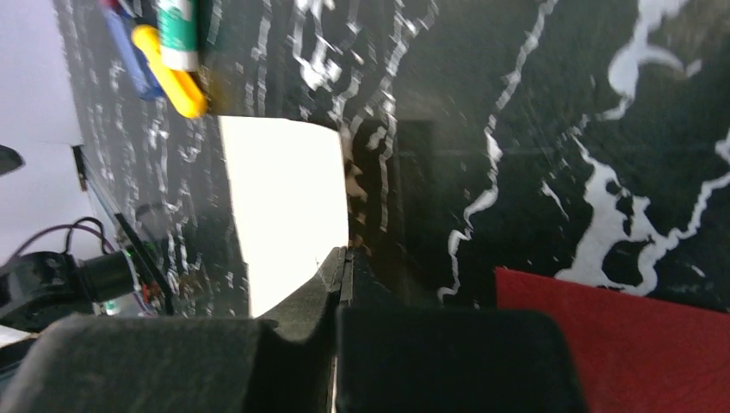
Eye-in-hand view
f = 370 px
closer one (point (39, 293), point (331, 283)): Point (331, 283).
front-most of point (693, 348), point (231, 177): Point (693, 348).
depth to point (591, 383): 11.0cm.
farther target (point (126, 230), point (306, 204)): Point (126, 230).
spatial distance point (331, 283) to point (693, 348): 9.1cm.
